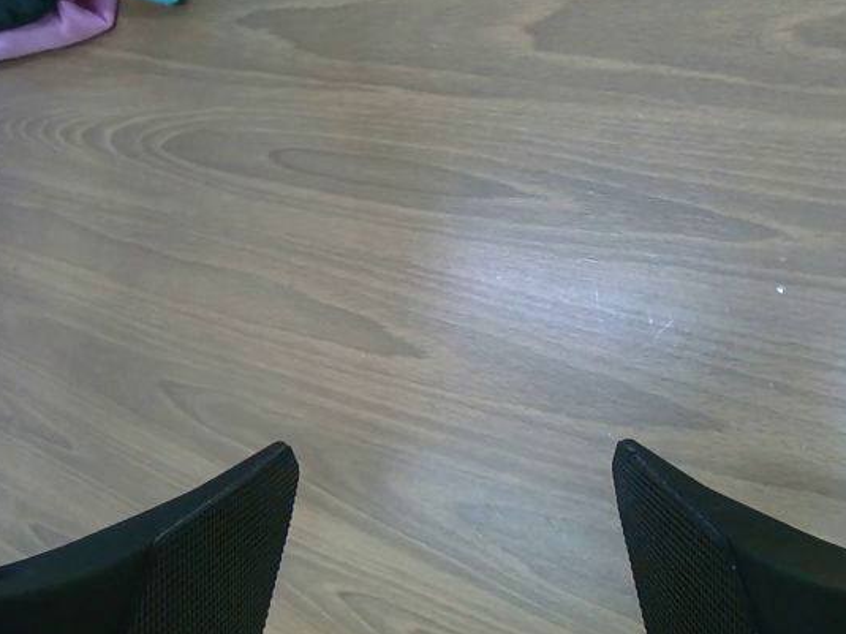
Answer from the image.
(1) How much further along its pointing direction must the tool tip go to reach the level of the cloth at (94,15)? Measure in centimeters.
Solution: The approach-axis offset between the TCP and the cloth at (94,15) is 36.2 cm.
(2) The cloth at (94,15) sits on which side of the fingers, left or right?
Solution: In this image, the cloth at (94,15) sits on the gripper's left.
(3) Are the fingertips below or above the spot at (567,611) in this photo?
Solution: The fingertips appear above the spot at (567,611) in the photo.
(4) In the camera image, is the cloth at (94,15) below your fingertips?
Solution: No.
